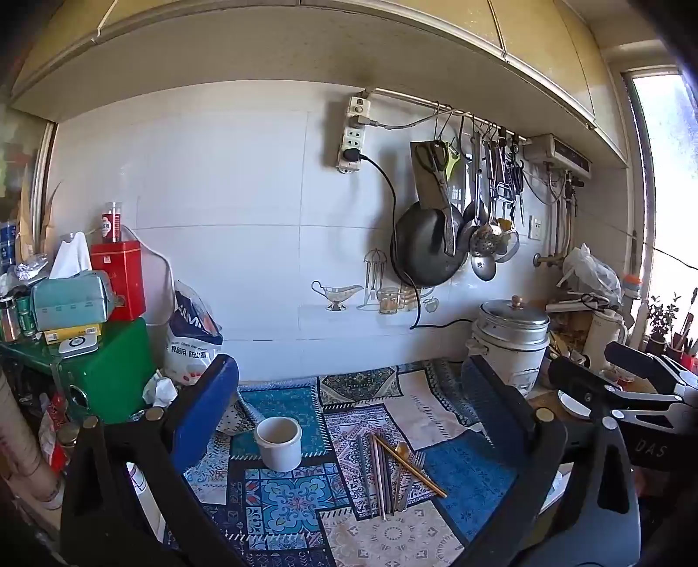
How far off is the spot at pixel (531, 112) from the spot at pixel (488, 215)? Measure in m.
0.34 m
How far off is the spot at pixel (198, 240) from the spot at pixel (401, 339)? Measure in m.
0.61 m
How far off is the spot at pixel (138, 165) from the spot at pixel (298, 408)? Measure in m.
0.77 m
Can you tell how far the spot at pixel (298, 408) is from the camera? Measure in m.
0.65 m
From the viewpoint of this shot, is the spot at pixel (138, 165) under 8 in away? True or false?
False
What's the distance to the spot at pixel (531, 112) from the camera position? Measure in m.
0.49 m
